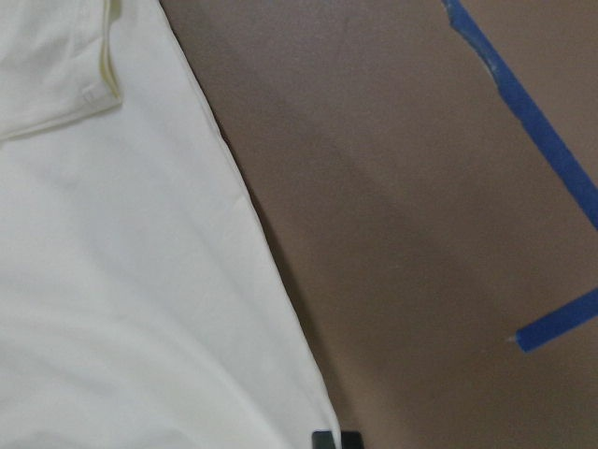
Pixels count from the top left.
### Work out how far the point at <377, 207> is from the camera's viewpoint. Report lengths in inches. Round it.
9

### Distance of the point at <377, 207> relative to the point at <430, 116>, in inches? Round it.
2

### What's the z-distance of the point at <335, 276> from the camera, in inches? Round it.
9

